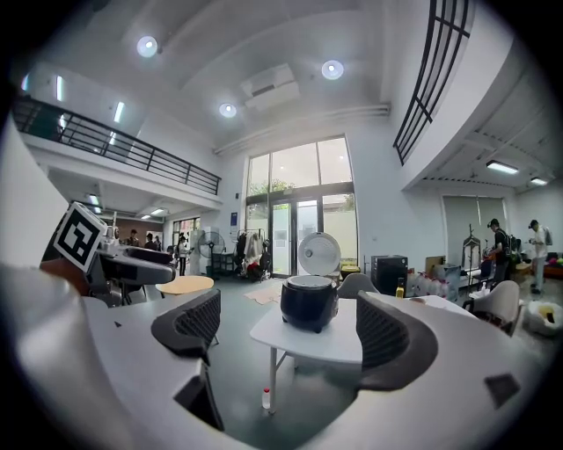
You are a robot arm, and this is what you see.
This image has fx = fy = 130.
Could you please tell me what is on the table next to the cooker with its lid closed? The cooker's lid is actually open, not closed.
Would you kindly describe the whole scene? The photo shows a spacious indoor room with white walls, tall windows and upper-level railings, seen through a fisheye lens. Two dark, ridged gripper fingers reach in from the front, towards a white table with a dark cooker whose lid is raised. Chairs, clothes on a rack and assorted items are around the room, and some people are standing on both sides.
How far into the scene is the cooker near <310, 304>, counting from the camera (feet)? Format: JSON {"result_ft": 1.8}
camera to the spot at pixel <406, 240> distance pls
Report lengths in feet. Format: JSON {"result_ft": 8.8}
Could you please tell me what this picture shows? It is a wide-angle view from a gripper facing an open rice cooker on a white table in a bright, high-ceilinged room with several people in the background.
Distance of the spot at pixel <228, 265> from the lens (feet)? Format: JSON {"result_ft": 15.4}
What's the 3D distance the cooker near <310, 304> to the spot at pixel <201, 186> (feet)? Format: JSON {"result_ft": 18.7}
